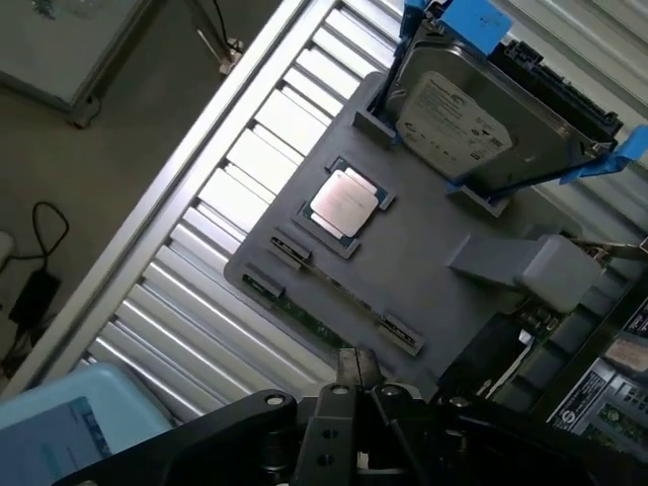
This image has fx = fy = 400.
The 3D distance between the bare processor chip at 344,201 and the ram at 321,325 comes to 10.0 cm.
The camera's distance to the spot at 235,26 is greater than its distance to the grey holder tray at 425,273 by 82.6 cm.
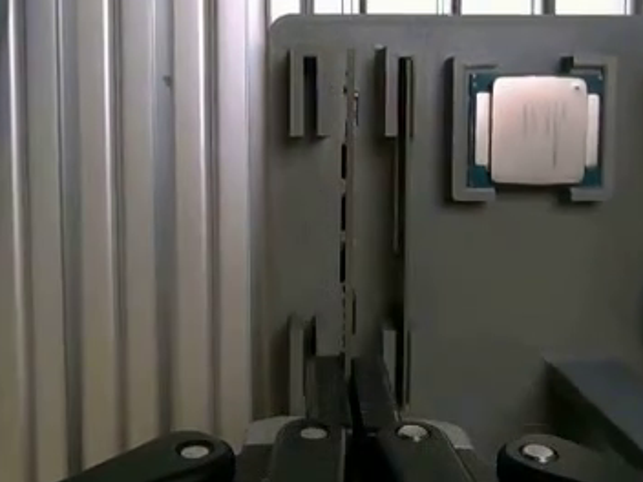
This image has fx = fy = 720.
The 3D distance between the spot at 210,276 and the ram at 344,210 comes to 6.4 cm.
